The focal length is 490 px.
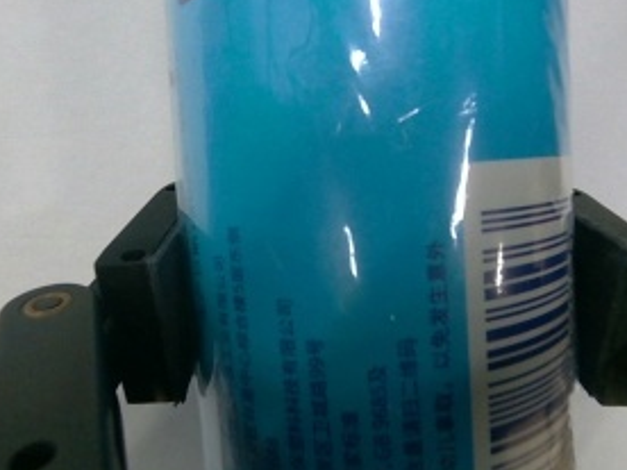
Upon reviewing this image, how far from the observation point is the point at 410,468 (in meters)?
0.061

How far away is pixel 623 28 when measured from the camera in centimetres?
11.8

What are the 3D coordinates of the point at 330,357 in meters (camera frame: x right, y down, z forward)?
(0.002, 0.015, 0.061)

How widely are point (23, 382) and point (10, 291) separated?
0.214 ft

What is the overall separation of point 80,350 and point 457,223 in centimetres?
5.0

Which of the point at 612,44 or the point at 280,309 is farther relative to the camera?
the point at 612,44

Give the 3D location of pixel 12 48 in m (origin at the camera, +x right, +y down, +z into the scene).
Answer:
(-0.066, -0.041, 0.110)

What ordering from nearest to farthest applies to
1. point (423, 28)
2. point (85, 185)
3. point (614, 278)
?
point (423, 28) → point (614, 278) → point (85, 185)

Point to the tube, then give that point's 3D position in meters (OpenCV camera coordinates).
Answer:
(366,232), at (0.006, 0.000, 0.058)

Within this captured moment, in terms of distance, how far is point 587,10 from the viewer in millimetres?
117

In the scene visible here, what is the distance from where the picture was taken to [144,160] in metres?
0.115

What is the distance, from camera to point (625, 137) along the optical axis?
119 millimetres

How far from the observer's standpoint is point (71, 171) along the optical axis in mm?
113

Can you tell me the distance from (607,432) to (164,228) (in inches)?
5.06

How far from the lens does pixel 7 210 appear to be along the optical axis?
0.113m

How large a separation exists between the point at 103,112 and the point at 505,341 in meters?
0.098

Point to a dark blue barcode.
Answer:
[523,325]

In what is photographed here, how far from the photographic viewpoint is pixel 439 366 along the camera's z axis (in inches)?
2.37

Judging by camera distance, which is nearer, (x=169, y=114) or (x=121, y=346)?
(x=121, y=346)
